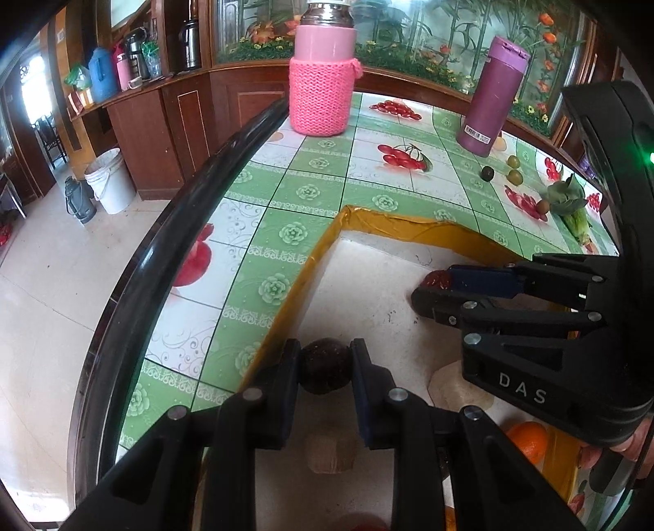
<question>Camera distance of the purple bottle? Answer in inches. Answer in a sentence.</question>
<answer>The distance from the camera to the purple bottle is 9.0 inches.</answer>
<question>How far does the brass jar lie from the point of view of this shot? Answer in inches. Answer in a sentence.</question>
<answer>I can't answer that: there isn't a brass jar in the photo.</answer>
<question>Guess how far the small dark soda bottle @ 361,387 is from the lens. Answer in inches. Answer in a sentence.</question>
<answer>I can't see the small dark soda bottle here.</answer>
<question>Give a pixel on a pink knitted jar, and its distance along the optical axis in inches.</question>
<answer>323,82, 8.1 inches</answer>
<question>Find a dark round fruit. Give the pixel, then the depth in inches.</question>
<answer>326,366, 4.2 inches</answer>
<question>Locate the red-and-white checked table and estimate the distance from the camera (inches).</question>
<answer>I'd need a view that shows the red-and-white checked table, and this one doesn't.</answer>
